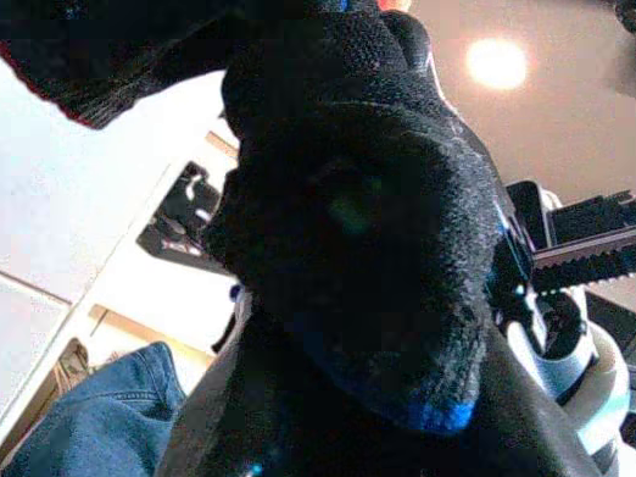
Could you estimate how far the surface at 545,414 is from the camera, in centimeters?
approximately 6.1 centimeters
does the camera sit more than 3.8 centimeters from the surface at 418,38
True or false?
true
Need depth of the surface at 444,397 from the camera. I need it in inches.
approximately 2.2 inches
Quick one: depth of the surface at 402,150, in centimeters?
approximately 6.1 centimeters
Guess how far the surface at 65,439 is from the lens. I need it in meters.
approximately 0.323 meters
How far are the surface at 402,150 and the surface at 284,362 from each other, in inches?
approximately 1.2 inches
